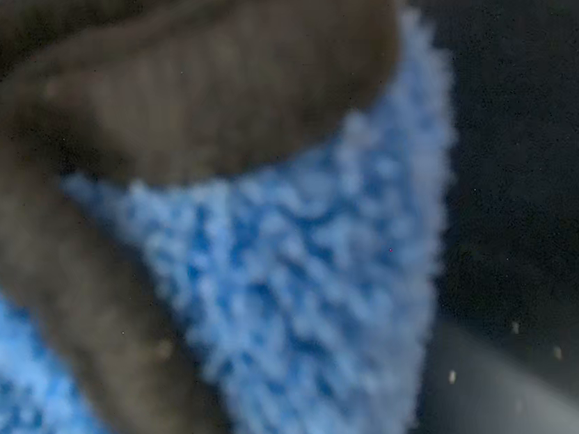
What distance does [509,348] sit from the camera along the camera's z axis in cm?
10.7

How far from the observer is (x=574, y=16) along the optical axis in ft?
0.277

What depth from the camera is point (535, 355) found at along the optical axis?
104 mm

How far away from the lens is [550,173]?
0.093 metres

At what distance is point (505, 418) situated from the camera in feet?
0.370

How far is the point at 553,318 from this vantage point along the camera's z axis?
0.100 metres

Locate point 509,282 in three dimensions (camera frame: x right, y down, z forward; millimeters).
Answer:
(42, 11, 102)

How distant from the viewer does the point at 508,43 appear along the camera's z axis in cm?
8.8

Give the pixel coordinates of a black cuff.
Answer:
[73, 26]

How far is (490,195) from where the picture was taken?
0.098 meters
